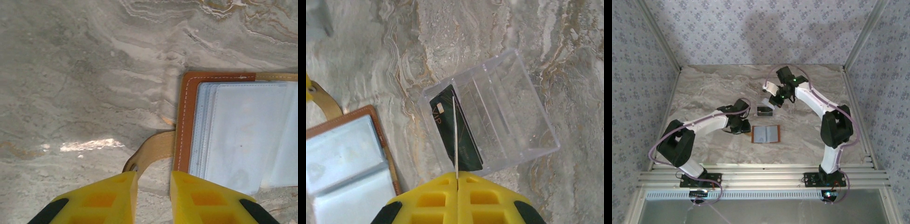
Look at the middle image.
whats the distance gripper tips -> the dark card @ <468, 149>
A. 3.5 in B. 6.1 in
A. 3.5 in
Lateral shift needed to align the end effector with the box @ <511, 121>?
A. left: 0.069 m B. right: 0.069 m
B. right: 0.069 m
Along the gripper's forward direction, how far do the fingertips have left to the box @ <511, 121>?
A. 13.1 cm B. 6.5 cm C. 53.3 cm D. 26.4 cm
A. 13.1 cm
